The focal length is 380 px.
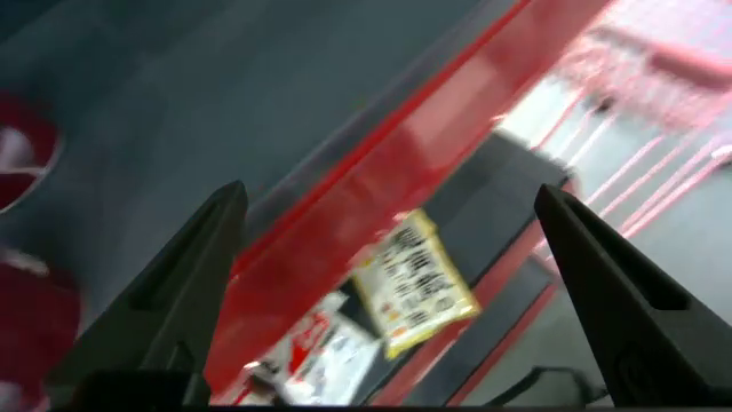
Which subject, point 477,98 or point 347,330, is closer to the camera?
point 477,98

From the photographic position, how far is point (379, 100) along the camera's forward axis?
14.2 cm

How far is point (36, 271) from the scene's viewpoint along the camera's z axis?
0.126m

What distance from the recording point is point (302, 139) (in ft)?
0.483

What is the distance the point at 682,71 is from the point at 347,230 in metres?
0.417

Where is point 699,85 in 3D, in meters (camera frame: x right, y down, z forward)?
(0.328, -0.125, 0.369)

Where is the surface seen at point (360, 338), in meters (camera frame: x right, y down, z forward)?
(-0.007, 0.168, 0.505)

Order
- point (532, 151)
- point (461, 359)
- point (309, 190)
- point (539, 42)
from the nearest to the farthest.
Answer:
point (309, 190), point (539, 42), point (532, 151), point (461, 359)

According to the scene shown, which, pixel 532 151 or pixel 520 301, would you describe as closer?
pixel 532 151

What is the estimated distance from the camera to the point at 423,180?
0.165 m

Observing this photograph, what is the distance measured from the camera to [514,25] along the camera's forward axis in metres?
0.160

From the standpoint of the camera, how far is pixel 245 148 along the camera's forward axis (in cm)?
15.4

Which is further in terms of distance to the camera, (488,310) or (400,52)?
(488,310)

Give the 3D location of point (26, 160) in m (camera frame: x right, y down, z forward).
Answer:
(-0.160, -0.025, 0.177)

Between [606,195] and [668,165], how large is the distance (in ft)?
0.596

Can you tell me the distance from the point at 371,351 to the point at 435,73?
1.399 ft

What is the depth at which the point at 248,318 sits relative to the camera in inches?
5.51

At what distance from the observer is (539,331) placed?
95.3 centimetres

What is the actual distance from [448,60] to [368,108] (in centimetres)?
3.9

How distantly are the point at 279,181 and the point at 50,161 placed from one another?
0.439 feet

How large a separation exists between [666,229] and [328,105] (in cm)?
116.3

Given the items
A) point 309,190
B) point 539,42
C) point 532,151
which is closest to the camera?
point 309,190

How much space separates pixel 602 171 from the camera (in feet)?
3.431
